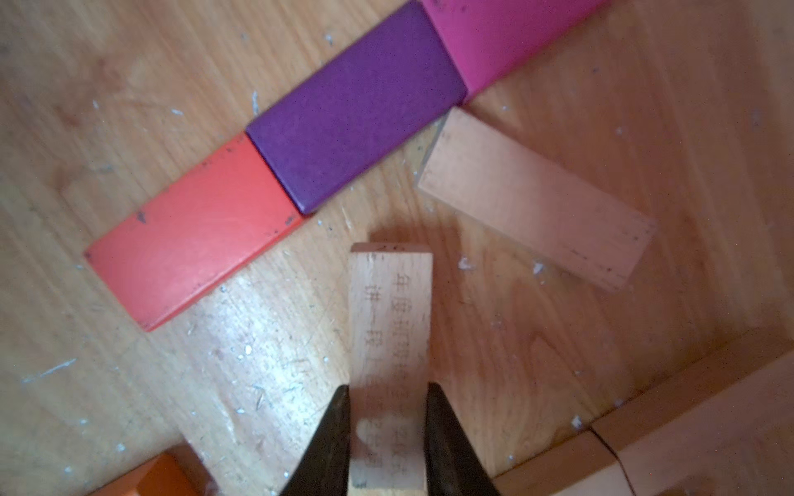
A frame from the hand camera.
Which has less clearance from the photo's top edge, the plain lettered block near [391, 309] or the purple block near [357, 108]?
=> the purple block
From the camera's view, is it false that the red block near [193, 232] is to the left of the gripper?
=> no
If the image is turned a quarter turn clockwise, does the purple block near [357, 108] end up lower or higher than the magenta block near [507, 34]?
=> higher
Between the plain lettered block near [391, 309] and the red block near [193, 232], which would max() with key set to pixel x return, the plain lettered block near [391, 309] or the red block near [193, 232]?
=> the plain lettered block
